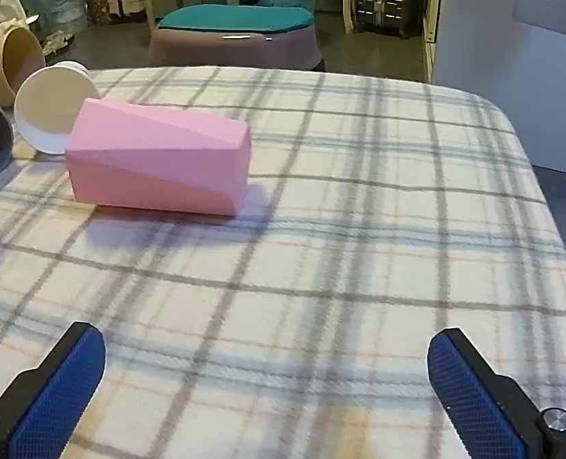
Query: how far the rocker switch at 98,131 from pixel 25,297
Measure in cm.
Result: I don't see any rocker switch in this image.
Query: i need the depth for pixel 195,340
Measure in cm.
Result: Around 17.9 centimetres.
Query: Find the distance between pixel 444,52 and the camera. Measure in cm.
Result: 102.1 centimetres, roughly.
Query: Say the depth of the pink faceted cup at 159,165. Measure in cm.
Result: It's 21.1 centimetres away.
